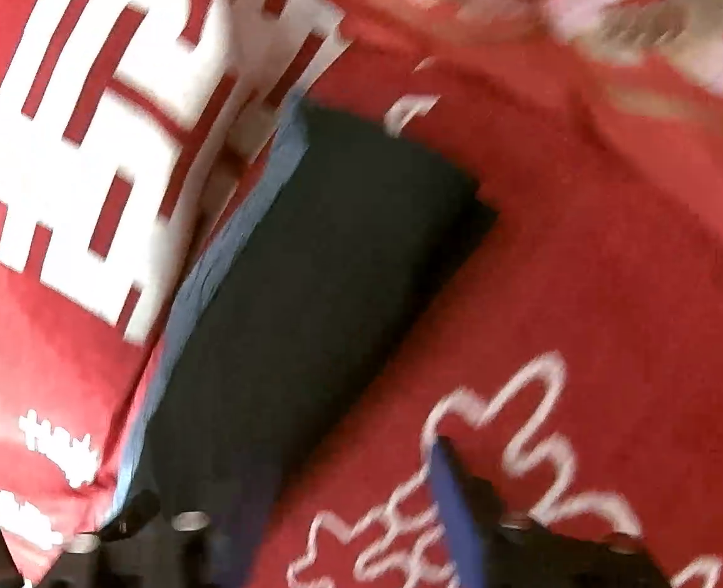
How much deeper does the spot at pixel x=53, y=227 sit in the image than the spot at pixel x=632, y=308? Close to 5.8 inches.
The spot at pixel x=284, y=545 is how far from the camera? About 7.1 inches from the camera.
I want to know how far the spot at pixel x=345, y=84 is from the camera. Looks like 9.2 inches.
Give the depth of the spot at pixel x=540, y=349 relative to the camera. Approximately 4.7 inches.
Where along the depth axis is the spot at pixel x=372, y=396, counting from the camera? It's 6.4 inches away.
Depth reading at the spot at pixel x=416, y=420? 5.7 inches or so.
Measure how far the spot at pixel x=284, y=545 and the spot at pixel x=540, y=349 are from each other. Estimated: 6.8 inches.
